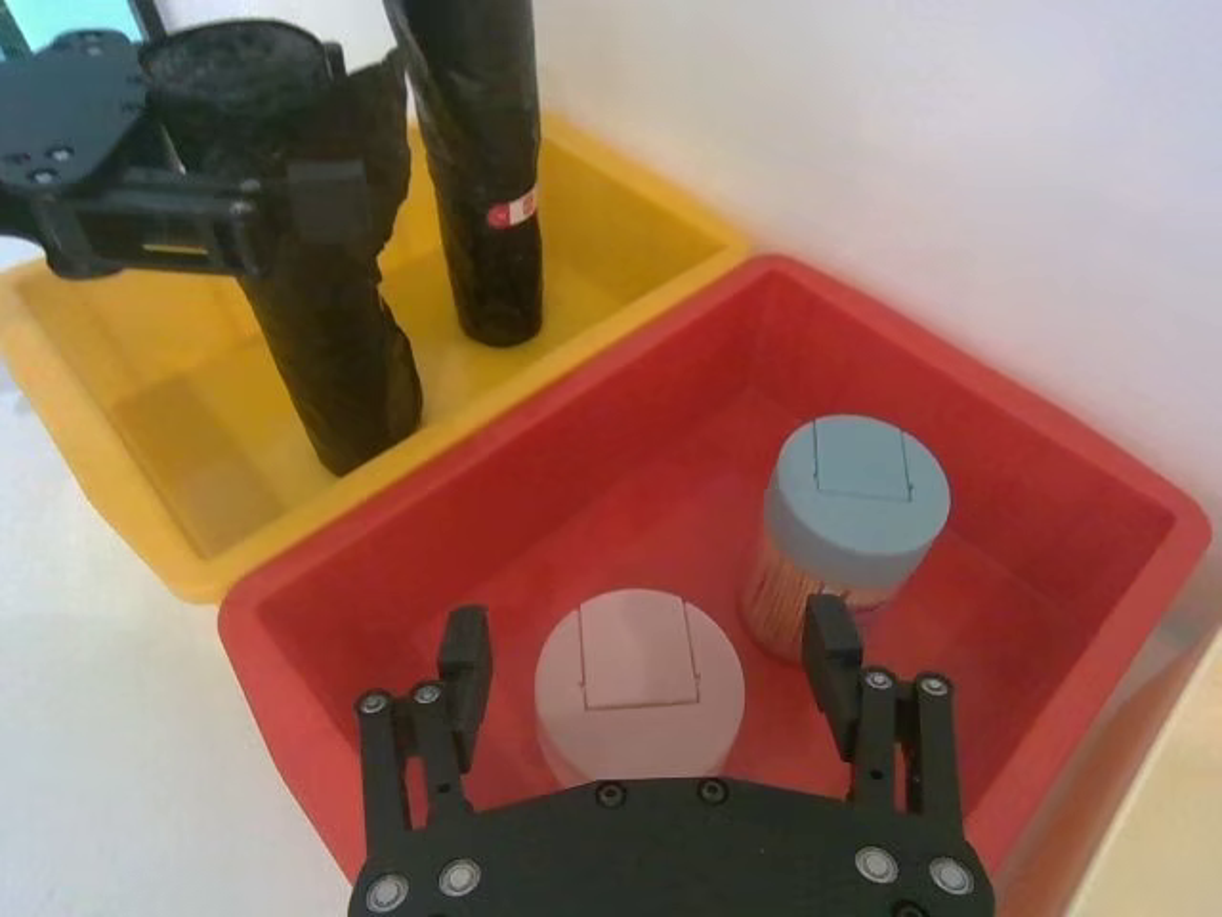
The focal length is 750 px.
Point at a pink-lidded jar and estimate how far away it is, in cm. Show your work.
Pixel: (634, 705)
Opposite edges: (536, 691), (741, 676)
Span in the image = sqrt((741 - 536)^2 + (691 - 676)^2) = 206 px
Actual span ≈ 4.7 cm
Distance = focal length * actual span / span in the image = 750 * 4.7 / 206 = 17.1 cm
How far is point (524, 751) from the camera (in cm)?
24.1
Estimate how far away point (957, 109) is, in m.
0.24
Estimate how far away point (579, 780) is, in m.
0.17
